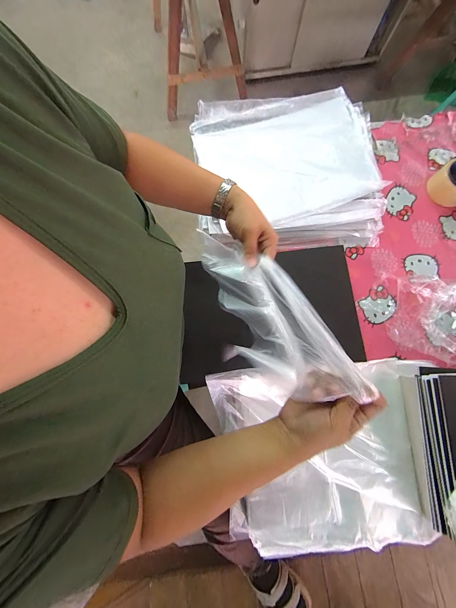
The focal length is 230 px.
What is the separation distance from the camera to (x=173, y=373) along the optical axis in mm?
277

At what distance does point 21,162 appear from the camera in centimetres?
16.1

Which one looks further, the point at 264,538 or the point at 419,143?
the point at 419,143

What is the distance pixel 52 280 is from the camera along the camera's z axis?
0.180 meters

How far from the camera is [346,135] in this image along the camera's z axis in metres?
0.546

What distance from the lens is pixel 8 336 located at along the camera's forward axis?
0.153 m

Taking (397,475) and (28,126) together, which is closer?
(28,126)

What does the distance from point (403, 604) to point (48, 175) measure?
1.274m

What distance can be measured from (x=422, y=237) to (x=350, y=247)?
172 mm

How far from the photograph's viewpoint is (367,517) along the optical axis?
1.373ft

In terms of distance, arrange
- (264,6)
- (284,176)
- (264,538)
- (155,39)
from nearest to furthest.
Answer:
(264,538)
(284,176)
(264,6)
(155,39)

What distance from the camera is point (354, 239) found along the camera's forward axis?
0.539 metres

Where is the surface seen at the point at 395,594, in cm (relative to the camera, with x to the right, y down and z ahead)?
(48.5, 84.3, 66.8)

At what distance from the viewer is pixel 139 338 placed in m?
0.233

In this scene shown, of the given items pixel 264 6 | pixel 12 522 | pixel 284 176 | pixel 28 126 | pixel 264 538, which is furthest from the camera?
pixel 264 6

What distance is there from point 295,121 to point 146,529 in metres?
0.805

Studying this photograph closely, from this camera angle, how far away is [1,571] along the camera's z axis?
14.1 centimetres

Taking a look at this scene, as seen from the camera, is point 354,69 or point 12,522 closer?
point 12,522

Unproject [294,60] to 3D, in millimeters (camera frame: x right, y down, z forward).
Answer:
(403, -1466, 1384)

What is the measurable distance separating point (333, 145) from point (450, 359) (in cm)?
53.1

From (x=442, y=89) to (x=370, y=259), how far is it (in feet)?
5.591

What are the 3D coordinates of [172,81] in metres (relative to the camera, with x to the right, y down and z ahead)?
(-0.296, -1.186, 1.228)

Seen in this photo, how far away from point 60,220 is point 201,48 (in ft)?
5.632
